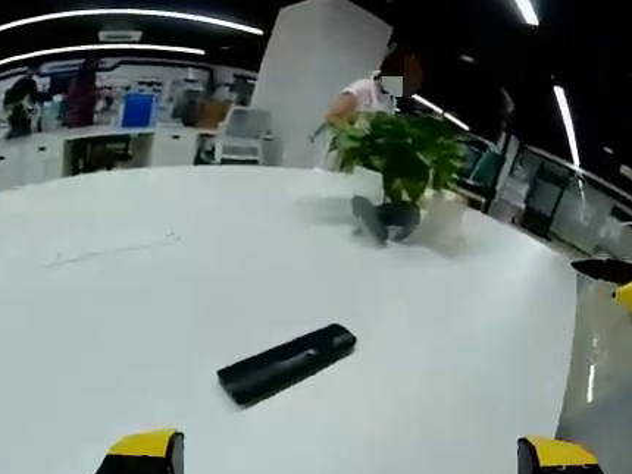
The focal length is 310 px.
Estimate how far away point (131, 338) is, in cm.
24.8
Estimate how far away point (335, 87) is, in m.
2.494
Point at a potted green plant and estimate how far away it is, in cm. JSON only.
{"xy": [401, 156], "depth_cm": 65.7}
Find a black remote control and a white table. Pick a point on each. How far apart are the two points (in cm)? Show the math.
Black remote control: at (285, 363), depth ~ 27.4 cm
White table: at (90, 303), depth ~ 26.1 cm
Gap in the image plane ~ 24.6 cm
Depth gap = 27.4 - 26.1 = 1.3 cm
Distance = sqrt(gap in the image plane**2 + depth gap**2) = sqrt(24.6**2 + 1.3**2) = 24.6 cm
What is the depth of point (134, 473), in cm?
6.3
